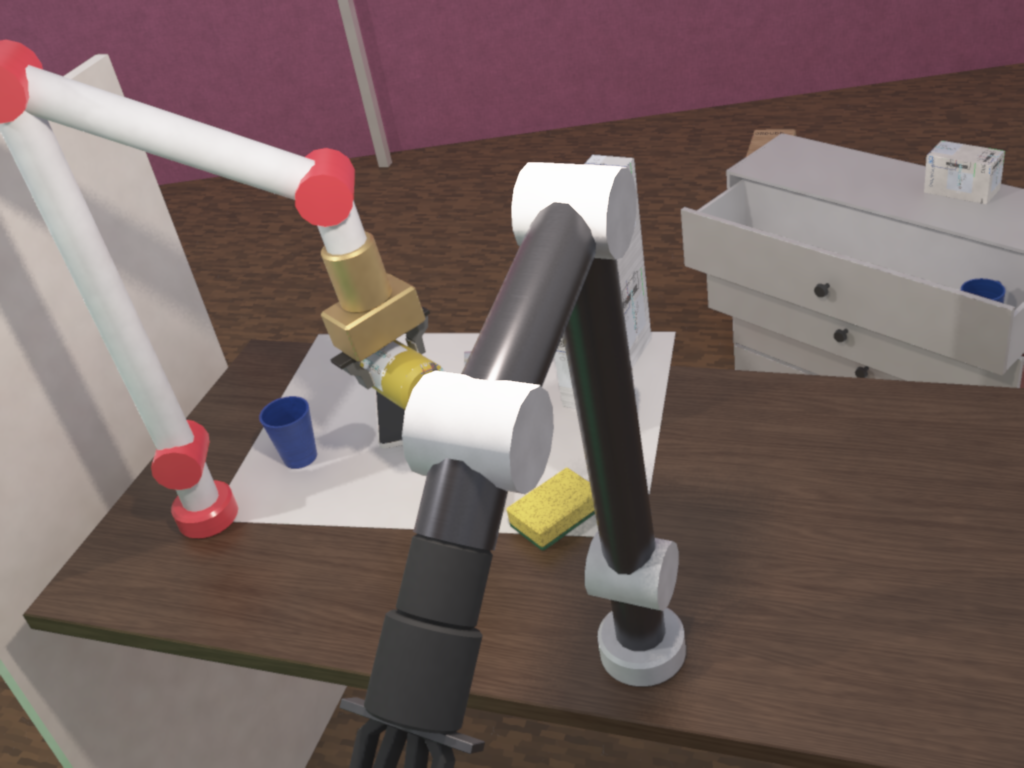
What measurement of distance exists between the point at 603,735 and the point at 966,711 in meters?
1.188

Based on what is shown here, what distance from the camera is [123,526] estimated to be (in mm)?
1438

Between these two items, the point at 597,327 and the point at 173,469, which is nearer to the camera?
the point at 597,327

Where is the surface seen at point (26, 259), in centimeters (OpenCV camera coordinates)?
(-62.2, -15.9, 140.3)

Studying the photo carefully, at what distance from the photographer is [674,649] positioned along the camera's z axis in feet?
3.609

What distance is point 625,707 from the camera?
109.4cm

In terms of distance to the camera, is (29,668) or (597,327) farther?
(29,668)

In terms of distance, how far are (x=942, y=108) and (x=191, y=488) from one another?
352.0cm

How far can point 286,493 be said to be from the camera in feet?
4.723

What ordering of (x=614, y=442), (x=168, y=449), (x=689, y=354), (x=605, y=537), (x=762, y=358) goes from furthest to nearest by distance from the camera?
1. (x=689, y=354)
2. (x=762, y=358)
3. (x=168, y=449)
4. (x=605, y=537)
5. (x=614, y=442)

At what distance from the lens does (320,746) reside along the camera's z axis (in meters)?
2.213

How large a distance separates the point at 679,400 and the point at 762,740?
53.2 centimetres

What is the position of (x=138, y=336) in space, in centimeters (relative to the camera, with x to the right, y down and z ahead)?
(-42.3, -5.4, 124.0)

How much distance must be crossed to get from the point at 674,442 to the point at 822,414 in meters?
0.192

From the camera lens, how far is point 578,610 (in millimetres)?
1204

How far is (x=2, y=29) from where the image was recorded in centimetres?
420.2

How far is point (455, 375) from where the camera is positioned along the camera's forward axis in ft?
2.274
